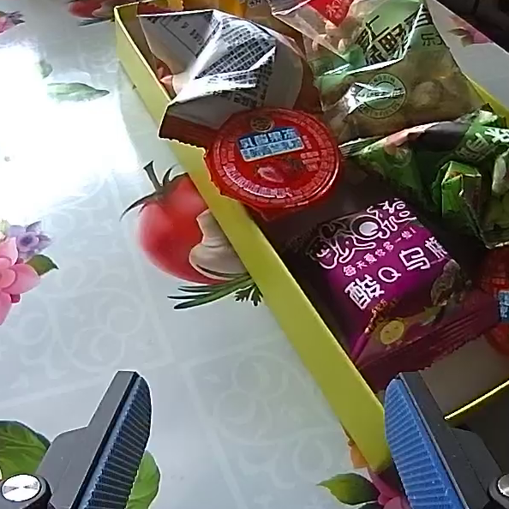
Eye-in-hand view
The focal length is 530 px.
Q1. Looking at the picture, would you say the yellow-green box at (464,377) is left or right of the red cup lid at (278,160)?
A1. right

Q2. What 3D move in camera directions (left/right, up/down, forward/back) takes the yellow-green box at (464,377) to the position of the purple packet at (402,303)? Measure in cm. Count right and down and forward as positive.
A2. (-3.0, -3.0, -2.0)

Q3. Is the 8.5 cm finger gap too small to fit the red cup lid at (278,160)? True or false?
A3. False

